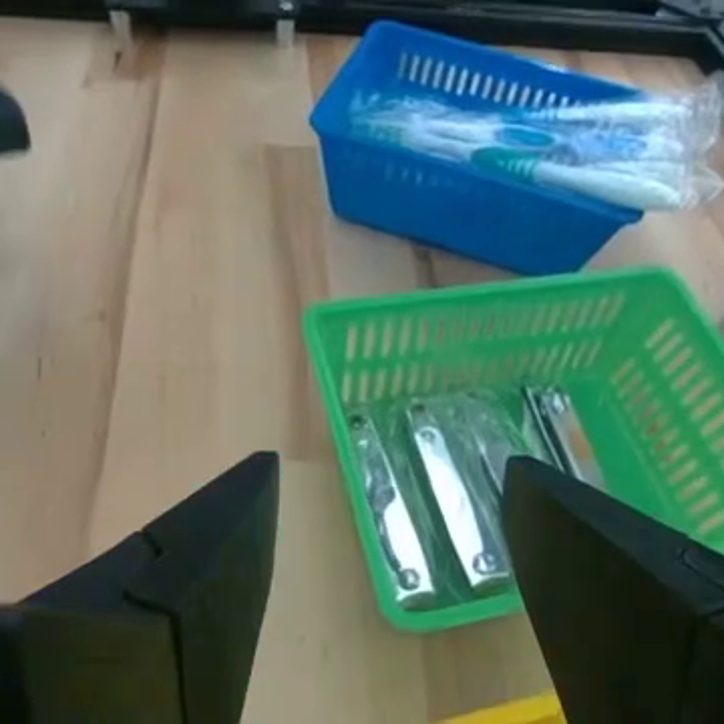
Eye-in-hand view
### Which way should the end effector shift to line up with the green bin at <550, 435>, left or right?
right

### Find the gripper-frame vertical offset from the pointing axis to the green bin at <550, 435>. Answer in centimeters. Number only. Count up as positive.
-6.2

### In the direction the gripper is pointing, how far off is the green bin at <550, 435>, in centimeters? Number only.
13.9

